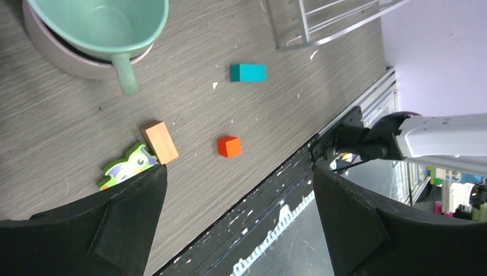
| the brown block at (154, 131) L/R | left |
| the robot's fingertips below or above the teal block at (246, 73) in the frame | below |
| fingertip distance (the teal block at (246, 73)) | 24.3cm |
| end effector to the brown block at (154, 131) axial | 11.5cm |
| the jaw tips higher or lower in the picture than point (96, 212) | higher |
